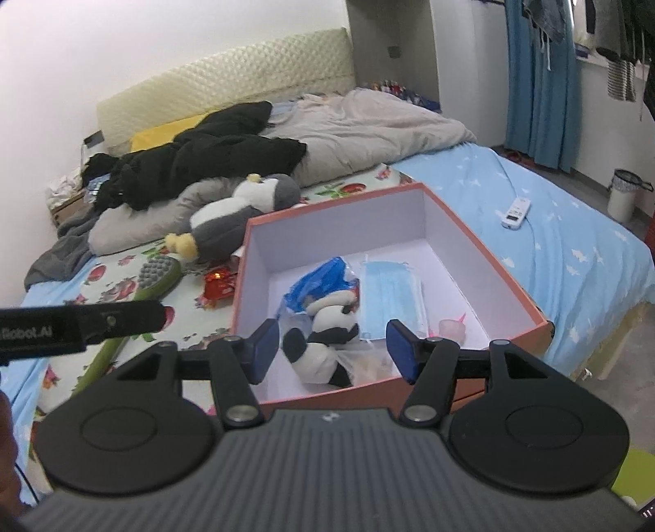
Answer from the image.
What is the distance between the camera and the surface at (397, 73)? 78.2 in
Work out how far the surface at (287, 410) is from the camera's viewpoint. 2.4 in
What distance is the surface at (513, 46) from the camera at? 62.2 in
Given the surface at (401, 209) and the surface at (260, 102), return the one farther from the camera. the surface at (260, 102)
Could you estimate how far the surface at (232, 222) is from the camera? 22.3 in
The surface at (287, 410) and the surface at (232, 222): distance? 21.5 in
